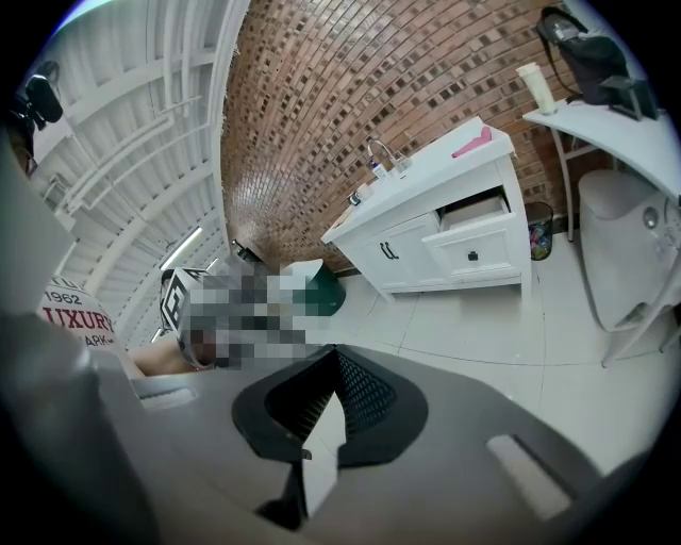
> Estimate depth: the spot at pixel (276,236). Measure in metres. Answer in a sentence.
The spot at pixel (276,236) lies at roughly 2.84 m from the camera.
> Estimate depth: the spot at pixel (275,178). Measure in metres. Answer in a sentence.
The spot at pixel (275,178) lies at roughly 1.67 m from the camera.
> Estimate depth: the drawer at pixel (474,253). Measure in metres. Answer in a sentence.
The drawer at pixel (474,253) lies at roughly 0.42 m from the camera.
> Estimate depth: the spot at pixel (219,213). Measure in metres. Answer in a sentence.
The spot at pixel (219,213) lies at roughly 3.66 m from the camera.
